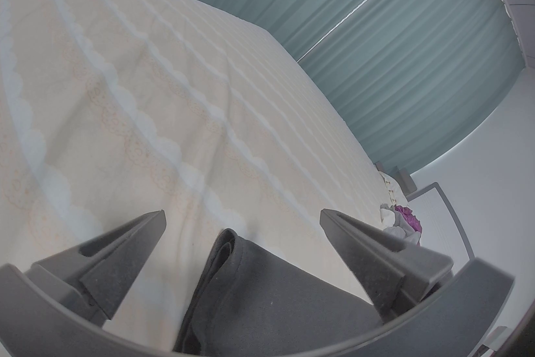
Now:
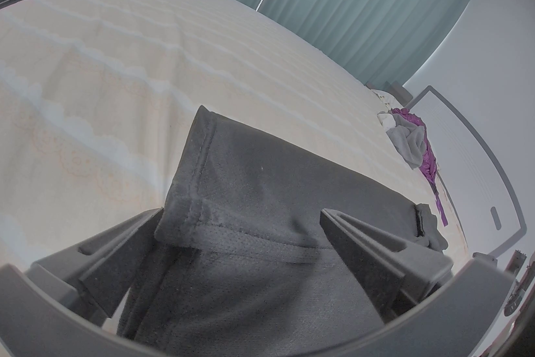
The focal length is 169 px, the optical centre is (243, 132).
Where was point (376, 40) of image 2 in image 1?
[399, 125]
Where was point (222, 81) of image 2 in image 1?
[257, 174]
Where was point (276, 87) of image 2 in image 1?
[303, 183]
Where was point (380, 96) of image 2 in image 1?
[386, 181]
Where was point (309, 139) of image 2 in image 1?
[318, 254]
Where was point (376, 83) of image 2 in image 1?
[385, 166]
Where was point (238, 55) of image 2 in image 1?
[277, 133]
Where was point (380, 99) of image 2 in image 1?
[386, 184]
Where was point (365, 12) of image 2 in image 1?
[397, 96]
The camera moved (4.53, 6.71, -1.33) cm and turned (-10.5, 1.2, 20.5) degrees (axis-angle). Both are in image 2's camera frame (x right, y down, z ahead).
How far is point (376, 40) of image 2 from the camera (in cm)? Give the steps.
Same point in image 1: (399, 125)
Lens distortion: too large to triangulate
Estimated depth ≈ 120.3 cm
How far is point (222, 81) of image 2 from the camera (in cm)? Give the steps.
Same point in image 1: (257, 174)
Lens distortion: small
With the camera's turn undone = (257, 174) rotated by (10.5, -1.2, -20.5) degrees = (261, 136)
Parallax in y = 136 - 81 = 55 px
Pixels from centre = 136 - 132 = 4 px
Depth = (focal length * move down - pixels from centre * move ahead) / parallax = (169 * 6.71 - 4 * (-1.33)) / 55 = (1133.99 - (-5.32)) / 55 = 1139.31 / 55 = 20.7 cm
